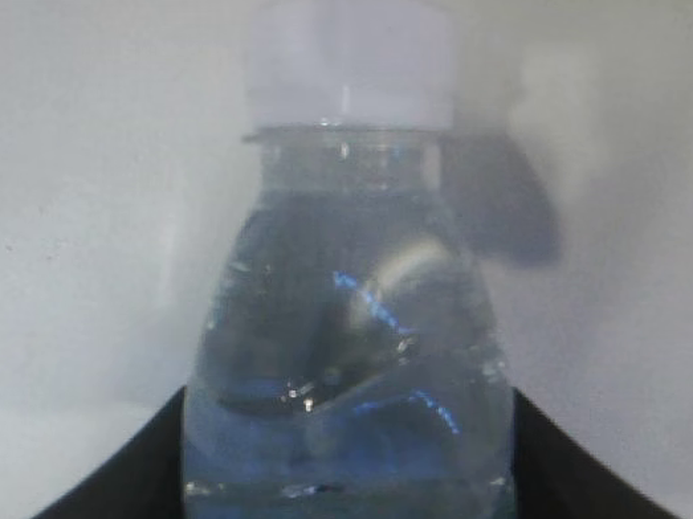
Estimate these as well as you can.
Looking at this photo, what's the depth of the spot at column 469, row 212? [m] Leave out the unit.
0.136
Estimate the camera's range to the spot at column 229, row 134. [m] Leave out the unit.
0.129
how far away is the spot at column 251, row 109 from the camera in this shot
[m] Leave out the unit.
0.129
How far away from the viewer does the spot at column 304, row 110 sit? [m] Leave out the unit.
0.130
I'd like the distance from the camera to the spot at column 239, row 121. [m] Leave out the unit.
0.129
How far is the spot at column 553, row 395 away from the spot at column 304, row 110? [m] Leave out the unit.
0.081
